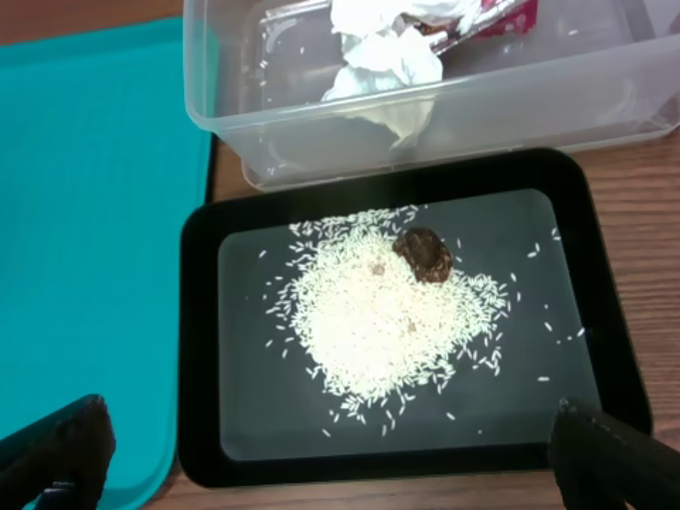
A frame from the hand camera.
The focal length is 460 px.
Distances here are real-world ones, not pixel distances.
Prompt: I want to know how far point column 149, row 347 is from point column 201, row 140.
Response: ~0.176 m

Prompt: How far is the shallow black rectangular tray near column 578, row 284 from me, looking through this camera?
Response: ~0.303 m

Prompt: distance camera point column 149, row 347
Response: ~0.347 m

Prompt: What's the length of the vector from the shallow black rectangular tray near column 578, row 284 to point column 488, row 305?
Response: ~0.059 m

